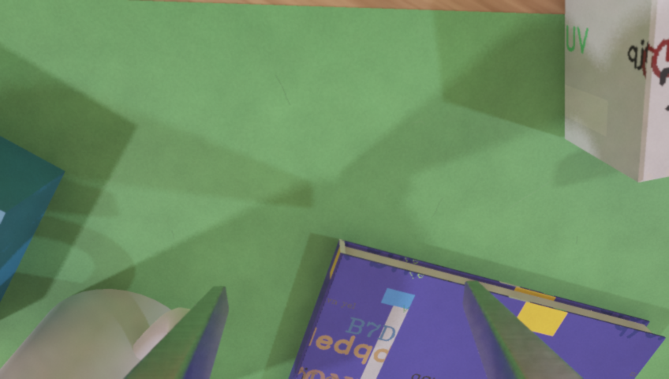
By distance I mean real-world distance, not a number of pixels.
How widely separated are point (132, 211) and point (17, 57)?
0.201 feet

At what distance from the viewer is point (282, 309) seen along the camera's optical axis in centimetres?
18.6

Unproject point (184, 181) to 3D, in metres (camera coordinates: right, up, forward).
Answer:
(-0.054, 0.003, 0.162)

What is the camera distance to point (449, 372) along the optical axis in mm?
188

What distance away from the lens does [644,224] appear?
0.174m

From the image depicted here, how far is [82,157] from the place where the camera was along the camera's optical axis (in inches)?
6.19

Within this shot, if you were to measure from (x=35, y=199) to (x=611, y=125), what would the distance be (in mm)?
180

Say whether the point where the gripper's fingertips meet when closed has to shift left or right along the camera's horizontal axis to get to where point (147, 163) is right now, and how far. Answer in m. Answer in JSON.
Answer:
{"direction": "left", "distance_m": 0.070}

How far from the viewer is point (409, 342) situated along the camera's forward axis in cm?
18.1

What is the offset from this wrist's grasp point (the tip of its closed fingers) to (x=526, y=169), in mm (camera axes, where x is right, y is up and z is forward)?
(67, 39, 30)

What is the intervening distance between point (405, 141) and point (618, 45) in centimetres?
6.7

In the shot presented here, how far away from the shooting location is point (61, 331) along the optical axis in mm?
157

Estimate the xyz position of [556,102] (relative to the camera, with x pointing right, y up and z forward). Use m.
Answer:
(0.076, 0.030, 0.154)

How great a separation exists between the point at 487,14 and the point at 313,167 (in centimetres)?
7.6

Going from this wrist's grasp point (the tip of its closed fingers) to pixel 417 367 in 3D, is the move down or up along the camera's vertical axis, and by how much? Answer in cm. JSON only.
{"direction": "down", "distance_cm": 4.3}

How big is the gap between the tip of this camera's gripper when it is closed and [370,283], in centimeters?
3.7

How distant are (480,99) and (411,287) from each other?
73mm

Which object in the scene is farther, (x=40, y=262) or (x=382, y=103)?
(x=40, y=262)

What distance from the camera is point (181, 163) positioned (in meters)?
0.159

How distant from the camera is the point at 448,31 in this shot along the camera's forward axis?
14.4cm

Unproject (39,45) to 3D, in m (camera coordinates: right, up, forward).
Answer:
(-0.093, 0.046, 0.142)

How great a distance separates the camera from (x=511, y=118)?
15.6 cm

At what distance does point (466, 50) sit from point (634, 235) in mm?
103

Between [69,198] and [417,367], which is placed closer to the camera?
[69,198]
